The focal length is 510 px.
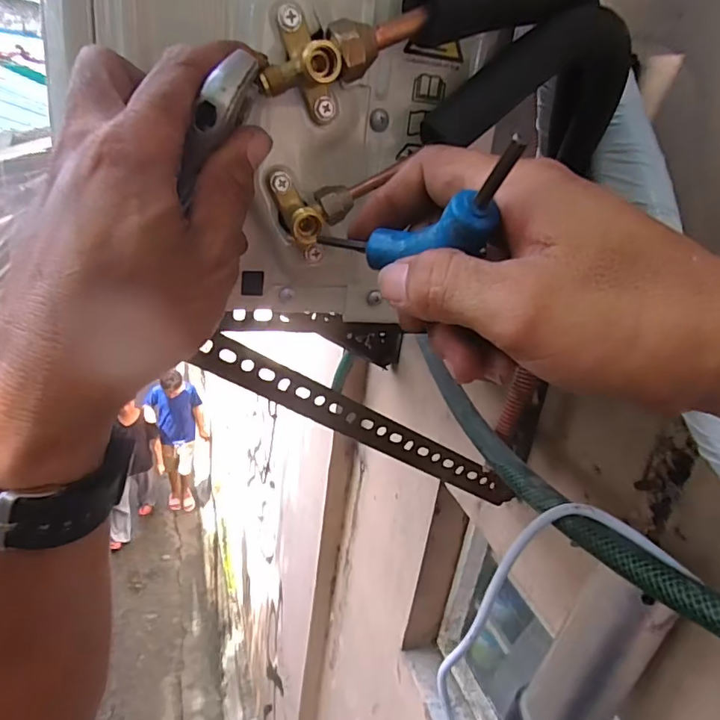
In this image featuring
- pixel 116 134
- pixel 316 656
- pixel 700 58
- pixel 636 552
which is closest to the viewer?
pixel 116 134

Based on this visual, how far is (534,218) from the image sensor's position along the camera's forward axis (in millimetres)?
161

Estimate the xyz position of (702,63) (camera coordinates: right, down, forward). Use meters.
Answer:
(0.258, -0.223, 0.385)

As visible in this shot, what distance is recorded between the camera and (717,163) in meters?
0.375

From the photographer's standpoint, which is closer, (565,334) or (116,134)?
(565,334)

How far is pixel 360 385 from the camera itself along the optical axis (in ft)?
3.486

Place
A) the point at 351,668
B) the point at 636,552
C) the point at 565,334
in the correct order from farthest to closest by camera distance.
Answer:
the point at 351,668
the point at 636,552
the point at 565,334

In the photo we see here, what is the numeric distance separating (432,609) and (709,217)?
75.1cm

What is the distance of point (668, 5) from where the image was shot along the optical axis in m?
0.405

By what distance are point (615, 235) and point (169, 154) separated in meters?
0.149

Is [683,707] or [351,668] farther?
[351,668]

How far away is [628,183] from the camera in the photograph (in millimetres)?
353

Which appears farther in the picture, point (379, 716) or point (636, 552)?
point (379, 716)

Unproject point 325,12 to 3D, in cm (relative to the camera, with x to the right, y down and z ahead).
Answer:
(-1.6, -15.7, 23.0)

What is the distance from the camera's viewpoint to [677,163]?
0.405 m

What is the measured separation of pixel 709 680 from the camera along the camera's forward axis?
38.9 centimetres

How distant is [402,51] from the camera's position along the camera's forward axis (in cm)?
25.5

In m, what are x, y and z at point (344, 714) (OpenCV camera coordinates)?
(-0.036, 0.837, 1.207)

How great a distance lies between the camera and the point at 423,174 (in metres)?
0.195

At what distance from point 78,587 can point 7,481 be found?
90 mm

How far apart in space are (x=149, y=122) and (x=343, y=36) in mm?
93

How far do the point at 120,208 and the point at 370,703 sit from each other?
119.9 cm

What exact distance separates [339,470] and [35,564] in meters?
0.968
